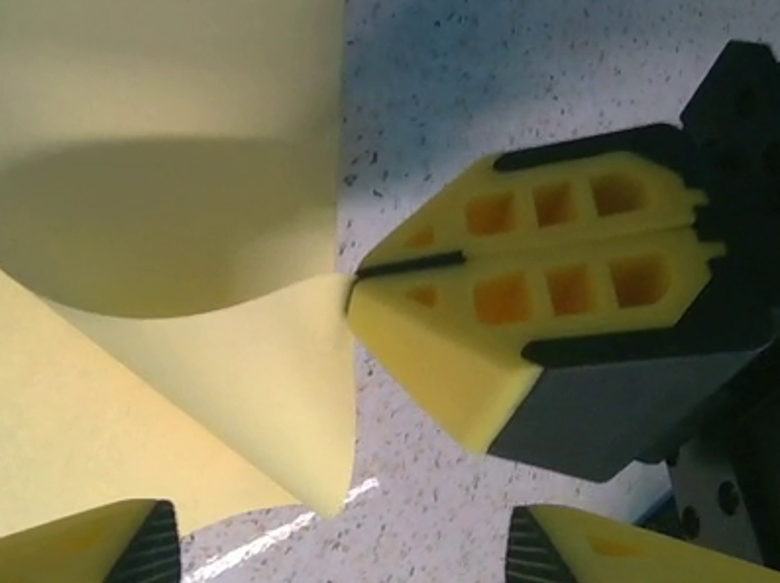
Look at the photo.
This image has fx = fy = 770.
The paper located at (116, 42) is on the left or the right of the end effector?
left

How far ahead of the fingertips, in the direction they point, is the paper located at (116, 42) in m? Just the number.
0.077

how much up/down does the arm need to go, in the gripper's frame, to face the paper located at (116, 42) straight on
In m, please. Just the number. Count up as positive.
+0.044

